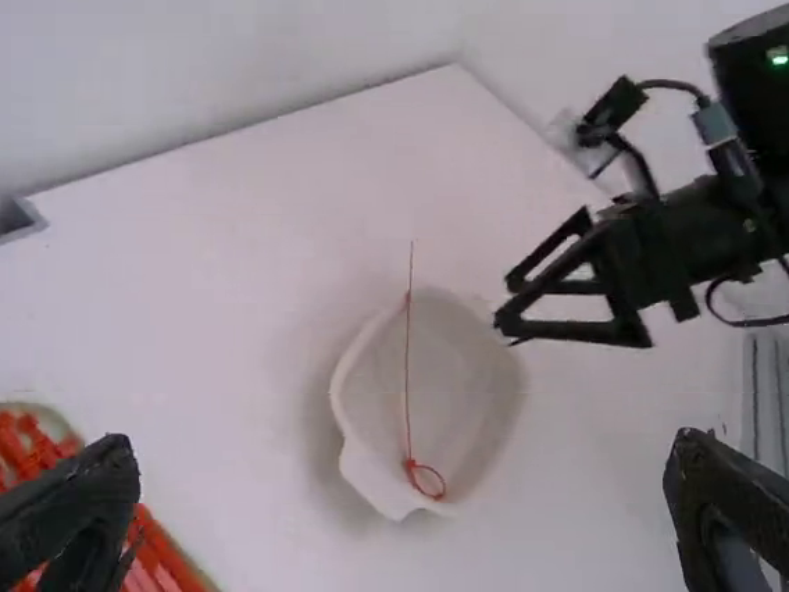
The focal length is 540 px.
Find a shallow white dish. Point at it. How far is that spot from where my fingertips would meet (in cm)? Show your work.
Where the fingertips would meet: pixel (403, 460), depth ~ 9.5 cm
Shallow white dish: pixel (467, 380), depth ~ 49.5 cm
Ahead = object depth - fingertip depth = 49.5 - 9.5 = 40.0 cm
Right of the fingertips ~ 6.0 cm
Down from the fingertips ~ 7.2 cm
Distance = sqrt(ahead**2 + right**2 + down**2) = sqrt(40.0**2 + 6.0**2 + 7.2**2) = 41.1 cm
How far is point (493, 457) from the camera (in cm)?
44.9
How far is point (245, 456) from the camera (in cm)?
35.6
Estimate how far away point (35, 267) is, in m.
0.365
